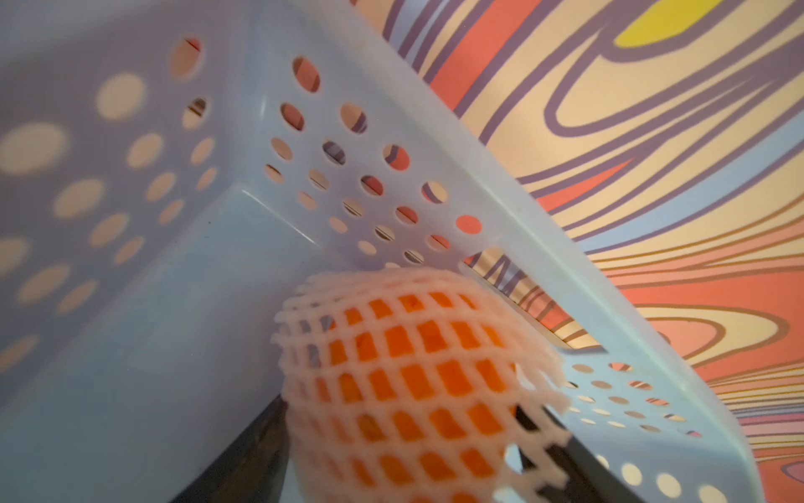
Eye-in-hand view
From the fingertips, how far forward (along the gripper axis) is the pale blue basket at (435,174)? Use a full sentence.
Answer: The gripper's remaining advance to be level with the pale blue basket at (435,174) is 18 millimetres.
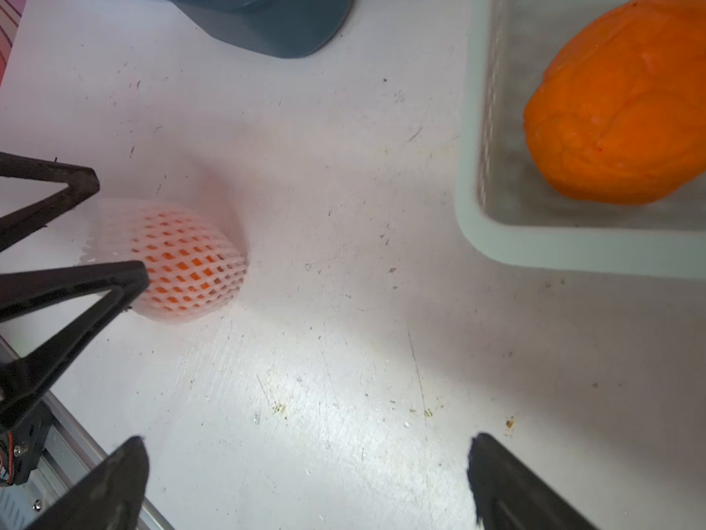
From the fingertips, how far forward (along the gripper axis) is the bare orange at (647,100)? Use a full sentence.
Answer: The gripper's remaining advance to be level with the bare orange at (647,100) is 59 millimetres.
